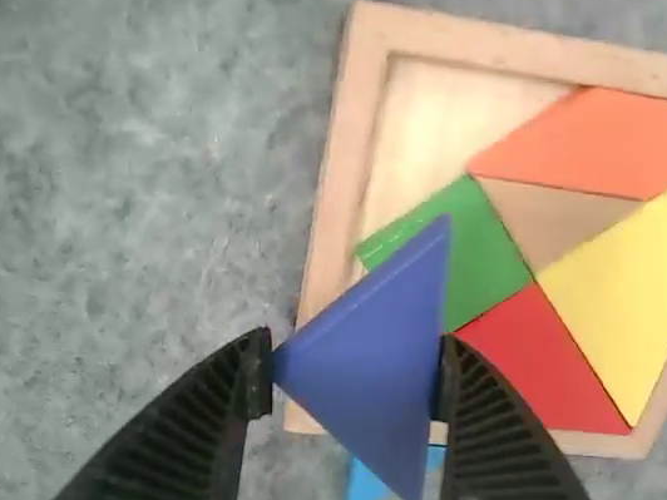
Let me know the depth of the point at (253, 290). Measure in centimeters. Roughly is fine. 17 cm.
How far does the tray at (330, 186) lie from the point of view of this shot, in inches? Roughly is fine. 6 in.
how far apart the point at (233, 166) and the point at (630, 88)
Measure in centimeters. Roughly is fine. 10 cm.
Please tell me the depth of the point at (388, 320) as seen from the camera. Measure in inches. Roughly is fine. 5 in.
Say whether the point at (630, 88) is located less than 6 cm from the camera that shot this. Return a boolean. False
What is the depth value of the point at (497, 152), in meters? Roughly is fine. 0.15 m.
